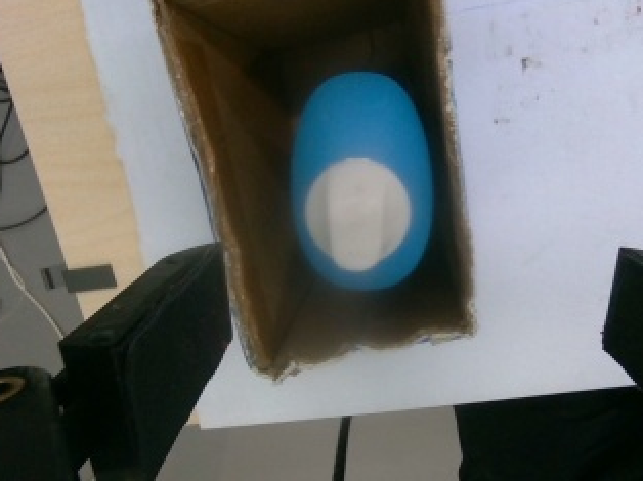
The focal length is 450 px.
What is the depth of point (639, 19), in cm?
29.5
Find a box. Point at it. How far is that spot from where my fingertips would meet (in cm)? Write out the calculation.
Where the fingertips would meet: at (408, 265), depth ≈ 11.4 cm
Box: at (236, 97), depth ≈ 21.3 cm
Forward = object depth - fingertip depth = 21.3 - 11.4 = 9.9 cm
Right of the fingertips ≈ -7.4 cm
Down from the fingertips ≈ -7.4 cm
Distance = sqrt(forward^2 + right^2 + down^2) = sqrt(9.9^2 + (-7.4)^2 + (-7.4)^2) = 14.4 cm
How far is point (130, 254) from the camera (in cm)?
37.1
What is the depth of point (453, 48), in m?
0.305
